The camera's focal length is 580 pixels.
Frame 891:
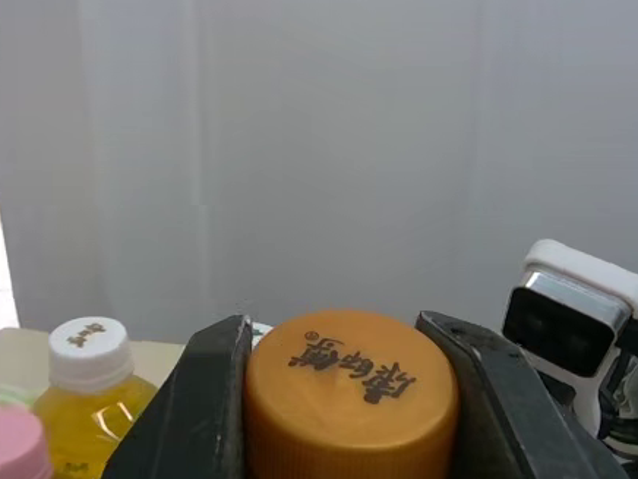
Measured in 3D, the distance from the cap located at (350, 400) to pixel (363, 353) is 1.0 centimetres.
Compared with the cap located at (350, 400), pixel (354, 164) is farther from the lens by 78.4 centimetres.
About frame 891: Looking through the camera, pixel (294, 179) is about 86.6 centimetres away.
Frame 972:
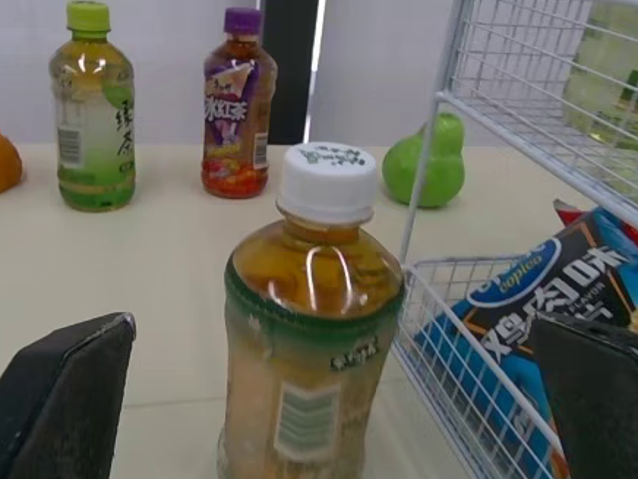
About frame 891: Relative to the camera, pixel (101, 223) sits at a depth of 90.2 centimetres.
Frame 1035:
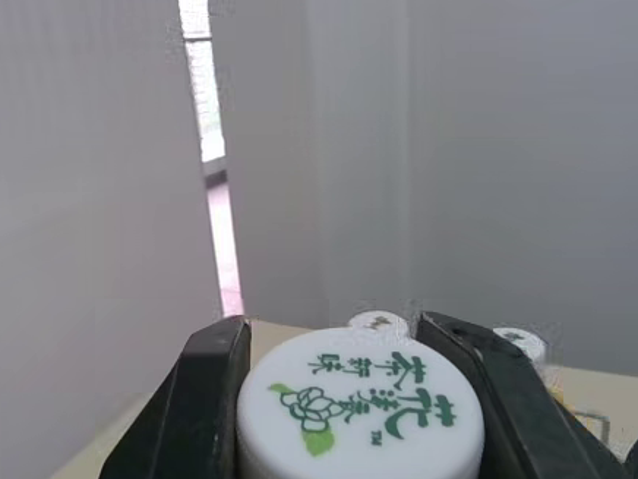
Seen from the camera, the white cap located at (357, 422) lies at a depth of 6.6 centimetres.
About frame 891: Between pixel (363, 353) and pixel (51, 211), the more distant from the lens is pixel (51, 211).
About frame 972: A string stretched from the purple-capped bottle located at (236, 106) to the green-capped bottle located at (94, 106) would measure 11.3 centimetres.
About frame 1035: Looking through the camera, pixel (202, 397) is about 6.6 centimetres away.
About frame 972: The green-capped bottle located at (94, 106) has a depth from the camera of 42.9 centimetres.
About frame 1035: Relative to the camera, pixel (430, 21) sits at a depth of 86.7 centimetres.
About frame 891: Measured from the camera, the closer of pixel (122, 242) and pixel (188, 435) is pixel (188, 435).
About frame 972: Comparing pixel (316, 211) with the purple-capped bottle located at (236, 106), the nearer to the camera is pixel (316, 211).
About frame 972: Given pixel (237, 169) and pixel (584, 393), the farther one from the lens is pixel (237, 169).
